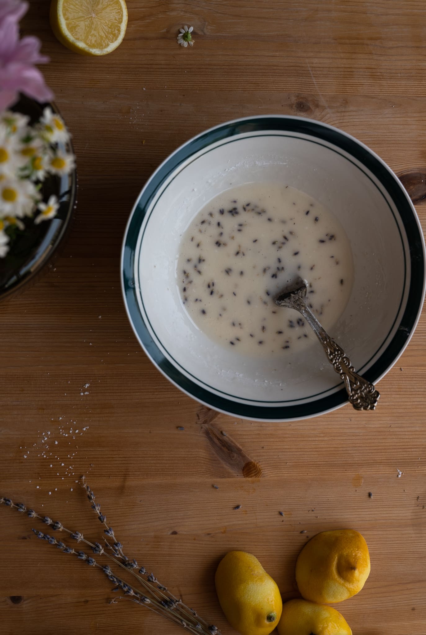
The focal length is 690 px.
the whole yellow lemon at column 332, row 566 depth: 54.8 cm
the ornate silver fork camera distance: 52.8 cm
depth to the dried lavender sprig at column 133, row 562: 56.0 cm
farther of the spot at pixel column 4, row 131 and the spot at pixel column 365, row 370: the spot at pixel column 365, row 370
